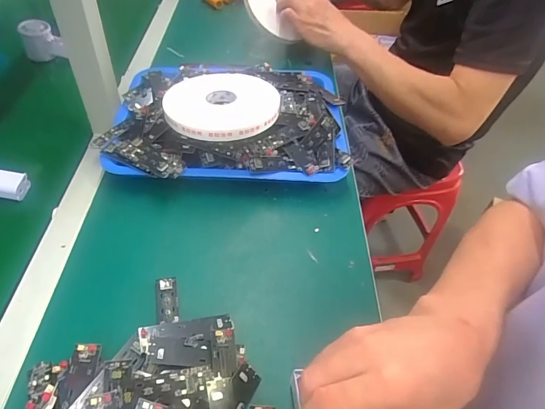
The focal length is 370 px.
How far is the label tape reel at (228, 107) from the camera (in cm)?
48.4
